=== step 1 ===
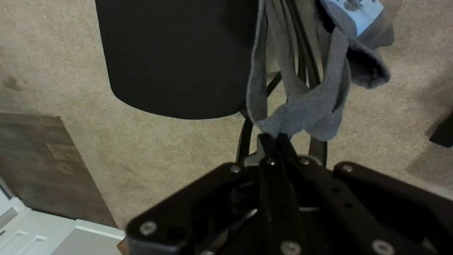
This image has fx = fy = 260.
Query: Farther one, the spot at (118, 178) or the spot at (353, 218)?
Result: the spot at (118, 178)
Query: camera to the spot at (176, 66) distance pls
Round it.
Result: around 66cm
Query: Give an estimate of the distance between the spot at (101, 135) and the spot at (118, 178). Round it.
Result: around 37cm
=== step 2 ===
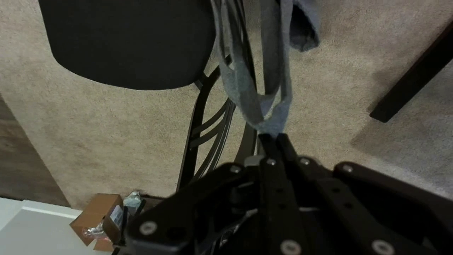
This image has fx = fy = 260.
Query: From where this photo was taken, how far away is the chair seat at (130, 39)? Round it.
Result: around 63cm
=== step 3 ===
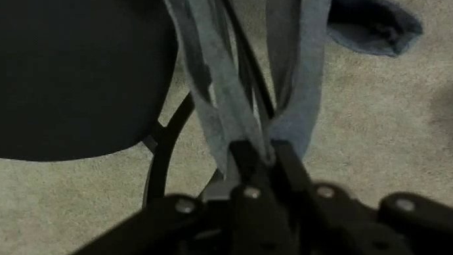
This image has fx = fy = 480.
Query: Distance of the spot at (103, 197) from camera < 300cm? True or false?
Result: true
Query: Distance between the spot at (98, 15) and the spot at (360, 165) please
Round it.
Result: around 81cm
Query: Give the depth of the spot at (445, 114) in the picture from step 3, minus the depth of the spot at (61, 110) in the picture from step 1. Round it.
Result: -54cm
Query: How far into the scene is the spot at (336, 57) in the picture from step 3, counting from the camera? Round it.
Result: around 107cm
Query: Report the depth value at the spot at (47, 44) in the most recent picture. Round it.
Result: around 61cm
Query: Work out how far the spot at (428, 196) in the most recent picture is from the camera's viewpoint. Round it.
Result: around 122cm
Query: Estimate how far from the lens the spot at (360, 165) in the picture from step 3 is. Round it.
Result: around 120cm
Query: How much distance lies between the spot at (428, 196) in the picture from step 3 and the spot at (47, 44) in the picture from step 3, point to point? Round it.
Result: around 98cm
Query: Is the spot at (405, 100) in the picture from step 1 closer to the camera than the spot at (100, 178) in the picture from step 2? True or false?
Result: true
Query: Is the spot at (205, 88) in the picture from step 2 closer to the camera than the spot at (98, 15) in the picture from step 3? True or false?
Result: false
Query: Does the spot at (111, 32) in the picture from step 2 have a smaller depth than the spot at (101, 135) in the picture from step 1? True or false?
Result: true
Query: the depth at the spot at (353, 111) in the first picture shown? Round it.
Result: around 107cm
